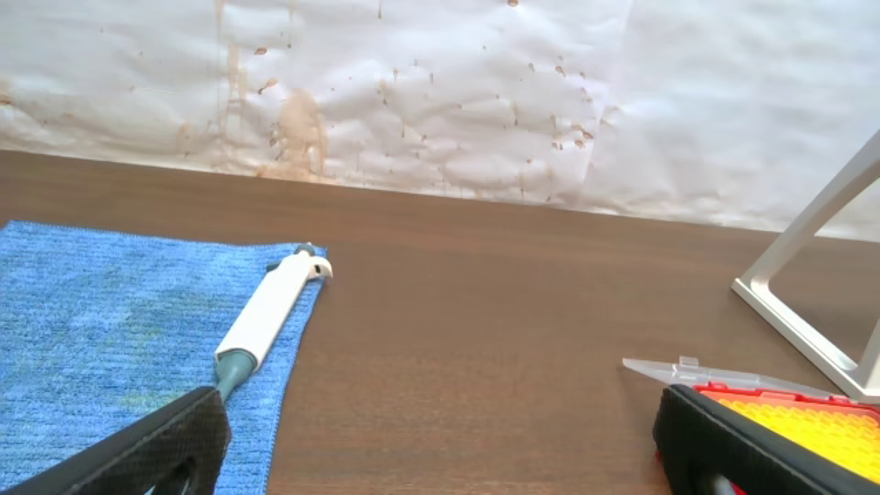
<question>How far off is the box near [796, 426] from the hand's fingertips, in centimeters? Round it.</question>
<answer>28 centimeters</answer>
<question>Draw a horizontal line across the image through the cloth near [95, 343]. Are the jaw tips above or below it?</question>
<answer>below</answer>
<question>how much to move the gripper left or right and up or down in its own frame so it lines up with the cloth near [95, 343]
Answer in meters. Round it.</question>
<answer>0.25 meters to the left, 0.12 meters down</answer>
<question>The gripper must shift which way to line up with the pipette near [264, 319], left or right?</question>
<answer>left</answer>
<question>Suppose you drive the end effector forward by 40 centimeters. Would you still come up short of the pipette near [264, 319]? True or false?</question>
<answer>false</answer>
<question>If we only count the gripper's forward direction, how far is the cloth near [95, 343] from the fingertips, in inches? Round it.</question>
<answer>6 inches</answer>
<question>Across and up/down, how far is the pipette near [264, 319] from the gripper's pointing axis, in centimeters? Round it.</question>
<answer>14 centimeters to the left, 12 centimeters down</answer>
